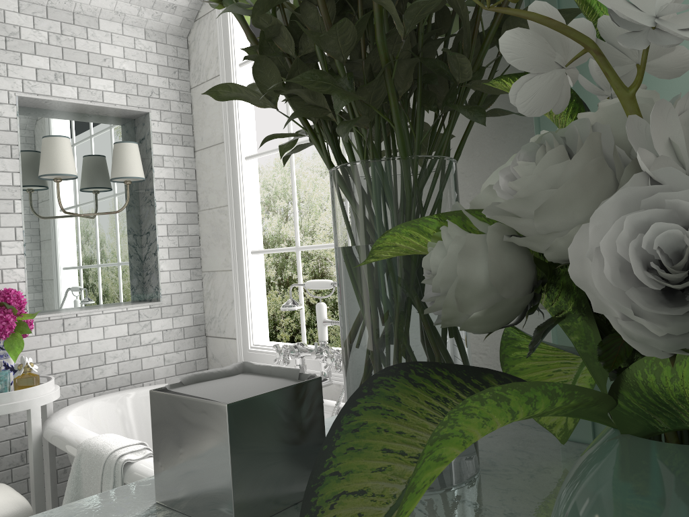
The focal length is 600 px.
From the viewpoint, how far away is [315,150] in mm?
10457

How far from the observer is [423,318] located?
54 centimetres

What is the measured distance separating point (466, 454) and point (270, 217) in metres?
11.0

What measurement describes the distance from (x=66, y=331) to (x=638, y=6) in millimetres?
3206

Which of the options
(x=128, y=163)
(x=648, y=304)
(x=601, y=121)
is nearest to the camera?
(x=648, y=304)

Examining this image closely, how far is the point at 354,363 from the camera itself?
1.86 ft

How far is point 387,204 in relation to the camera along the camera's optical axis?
54cm

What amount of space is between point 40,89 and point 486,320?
3208 millimetres

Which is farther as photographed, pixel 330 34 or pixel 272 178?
pixel 272 178

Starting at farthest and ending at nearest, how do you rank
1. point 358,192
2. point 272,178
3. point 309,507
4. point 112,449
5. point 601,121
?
1. point 272,178
2. point 112,449
3. point 358,192
4. point 601,121
5. point 309,507

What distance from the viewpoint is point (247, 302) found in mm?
3250

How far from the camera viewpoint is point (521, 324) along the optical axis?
76 cm

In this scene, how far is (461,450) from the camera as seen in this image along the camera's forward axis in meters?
0.30

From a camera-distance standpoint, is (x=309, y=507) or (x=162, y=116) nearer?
(x=309, y=507)

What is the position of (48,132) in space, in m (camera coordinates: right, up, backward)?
(-1.59, 0.54, -3.21)

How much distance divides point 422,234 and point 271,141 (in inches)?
439

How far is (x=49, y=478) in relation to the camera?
2.67 metres

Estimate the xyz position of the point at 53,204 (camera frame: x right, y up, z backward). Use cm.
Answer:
(-156, 16, -320)

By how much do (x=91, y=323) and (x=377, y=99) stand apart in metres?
2.97

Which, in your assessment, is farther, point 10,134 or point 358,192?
point 10,134

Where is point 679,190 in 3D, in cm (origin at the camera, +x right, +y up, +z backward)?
(16, 2, -28)

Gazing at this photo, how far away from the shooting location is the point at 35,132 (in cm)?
317

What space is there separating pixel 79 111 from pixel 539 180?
3.43 meters
